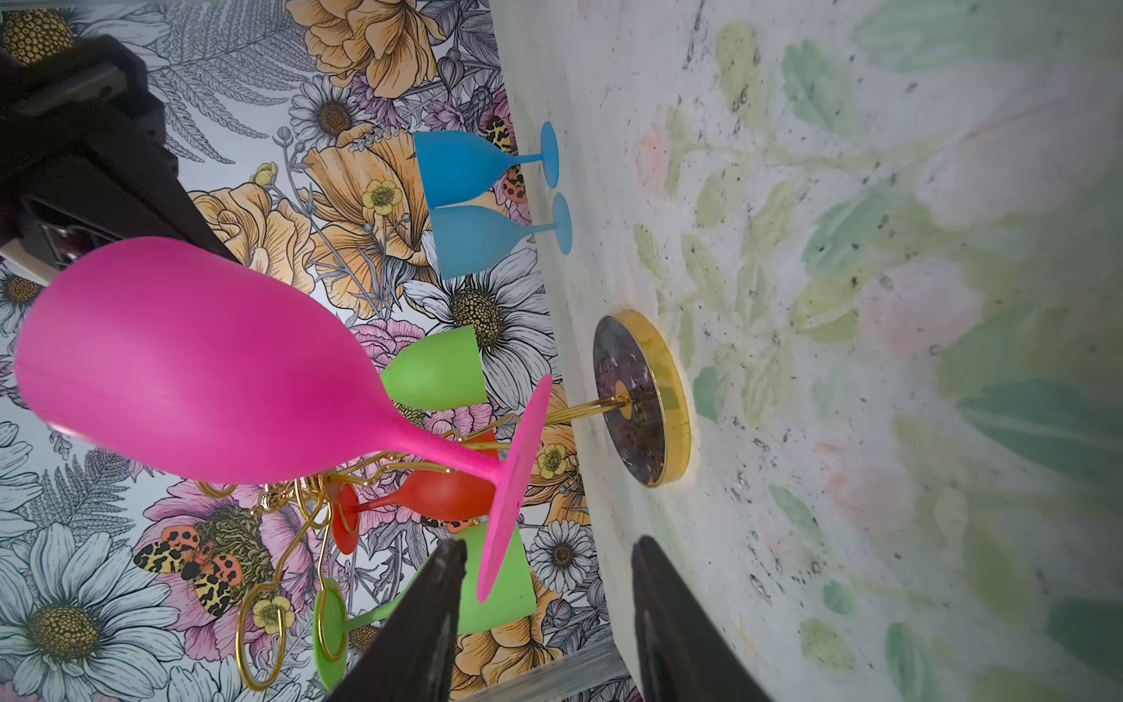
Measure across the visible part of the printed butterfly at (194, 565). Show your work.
Actual size: about 13.3 cm
Opposite edges: (158, 541), (231, 590)
Size in the image = sqrt((231 - 158)^2 + (590 - 541)^2) = 88 px
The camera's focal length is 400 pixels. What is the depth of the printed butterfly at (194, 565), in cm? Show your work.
Distance from the camera = focal length * actual size / size in the image = 400 * 13.3 / 88 = 60.5 cm
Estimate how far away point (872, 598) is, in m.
0.181
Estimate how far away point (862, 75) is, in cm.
14.3
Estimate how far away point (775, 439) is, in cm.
22.1
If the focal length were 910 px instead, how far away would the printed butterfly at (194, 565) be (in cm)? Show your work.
Distance from the camera = focal length * actual size / size in the image = 910 * 13.3 / 88 = 137.5 cm
